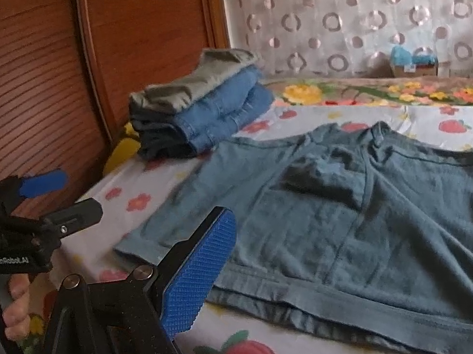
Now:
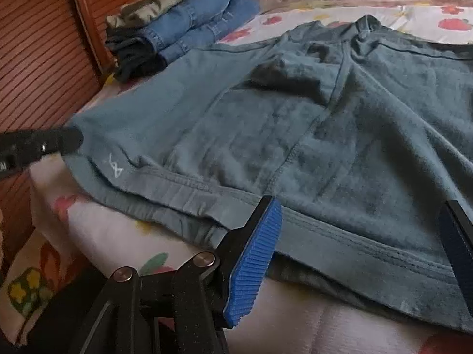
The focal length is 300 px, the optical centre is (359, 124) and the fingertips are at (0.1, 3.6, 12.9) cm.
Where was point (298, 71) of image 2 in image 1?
[332, 179]
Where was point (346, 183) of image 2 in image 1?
[387, 274]
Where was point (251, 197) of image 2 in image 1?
[316, 285]
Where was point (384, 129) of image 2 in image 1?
[410, 233]
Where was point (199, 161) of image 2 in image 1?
[258, 254]
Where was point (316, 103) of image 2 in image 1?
[350, 208]
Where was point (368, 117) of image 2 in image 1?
[396, 223]
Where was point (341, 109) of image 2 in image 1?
[373, 215]
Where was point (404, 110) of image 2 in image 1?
[423, 216]
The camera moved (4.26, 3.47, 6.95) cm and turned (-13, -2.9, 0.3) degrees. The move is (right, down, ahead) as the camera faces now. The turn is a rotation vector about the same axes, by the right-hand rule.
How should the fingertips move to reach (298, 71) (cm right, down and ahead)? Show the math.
Same point in image 1: (332, 179)
Lens distortion: small
Without the rotation = (332, 179) rotated by (13, 2.9, -0.3) degrees = (348, 110)
Shift in x = 348 - 298 = 50 px
Pixels from centre = 348 - 359 = -11 px
Depth = (focal length × move right - pixels from centre × move ahead) / shift = (300 × 4.26 - (-11) × 6.95) / 50 = (1278 - (-76.45)) / 50 = 1354.45 / 50 = 27.1 cm
Right of the camera ≈ -5.7 cm
Down from the camera ≈ -4.9 cm
Offset = (right, down, depth) - fingertips = (-5.7, -4.9, 27.1) - (0.1, 3.6, 12.9) = (-5.8, -8.5, 14.2) cm
Between the fingers? no
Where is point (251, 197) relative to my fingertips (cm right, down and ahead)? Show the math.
Same point in image 1: (316, 285)
Lens distortion: large, but it has little effect on this depth
Without the rotation = (316, 285) rotated by (13, 2.9, -0.3) degrees = (335, 205)
Shift in x = 335 - 251 = 84 px
Pixels from centre = 335 - 359 = -24 px
Depth = (focal length × move right - pixels from centre × move ahead) / shift = (300 × 4.26 - (-24) × 6.95) / 84 = (1278 - (-166.8)) / 84 = 1444.8 / 84 = 17.2 cm
Right of the camera ≈ -6.7 cm
Down from the camera ≈ 4.5 cm
Offset = (right, down, depth) - fingertips = (-6.7, 4.5, 17.2) - (0.1, 3.6, 12.9) = (-6.8, 0.9, 4.3) cm
Between the fingers? no
